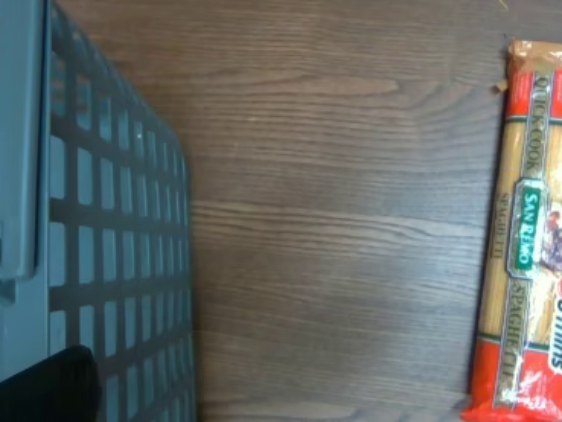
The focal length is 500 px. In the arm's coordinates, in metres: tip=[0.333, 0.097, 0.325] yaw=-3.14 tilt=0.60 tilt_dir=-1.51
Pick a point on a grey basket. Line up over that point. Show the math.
Grey basket: pixel (26, 253)
Spot straight below the gripper: (364, 293)
Gap right in the picture ≈ -0.110 m
Gap up in the picture ≈ 0.023 m
Picture right, in the arm's axes = (cos(yaw), sin(yaw)) = (cos(-3.14), sin(-3.14)) = (-1.000, -0.002)
Picture up, in the arm's axes = (-sin(yaw), cos(yaw)) = (0.002, -1.000)
Move = gap right × picture right + gap up × picture up = -0.110 × (-1.000, -0.002) + 0.023 × (0.002, -1.000) = (0.110, -0.023) m
New position = tip + move = (0.333, 0.097) + (0.110, -0.023) = (0.443, 0.074) m
Length of the move = √(0.110² + (-0.023)²) = 0.112 m
Lined up already (within 0.02 m)? 0.112 ≥ 0.02, so no
